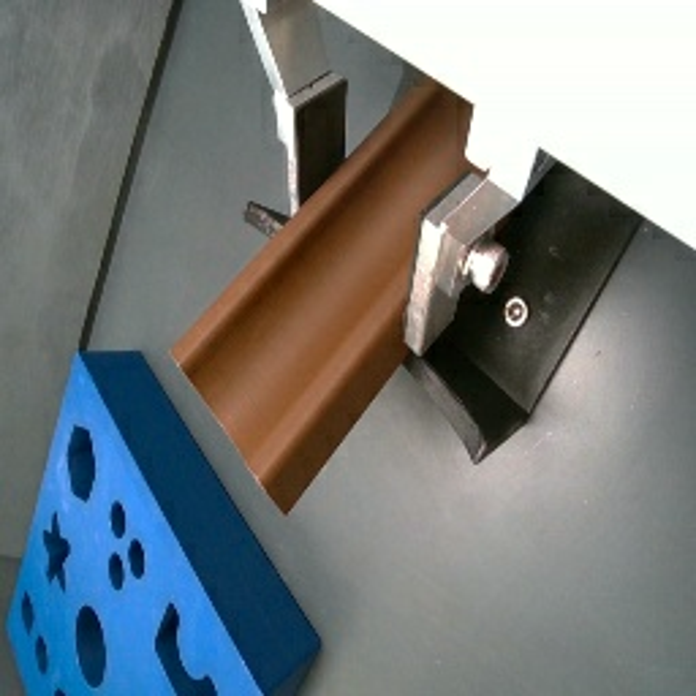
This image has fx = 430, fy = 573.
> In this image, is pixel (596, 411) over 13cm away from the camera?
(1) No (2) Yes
(2) Yes
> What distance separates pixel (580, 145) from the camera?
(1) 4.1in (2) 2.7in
(2) 2.7in
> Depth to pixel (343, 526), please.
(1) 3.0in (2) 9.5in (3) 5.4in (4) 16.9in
(2) 9.5in
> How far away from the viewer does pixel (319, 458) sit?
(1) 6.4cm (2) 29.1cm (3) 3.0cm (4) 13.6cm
(4) 13.6cm
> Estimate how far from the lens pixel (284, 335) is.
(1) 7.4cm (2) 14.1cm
(2) 14.1cm
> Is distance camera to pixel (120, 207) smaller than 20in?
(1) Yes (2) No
(1) Yes
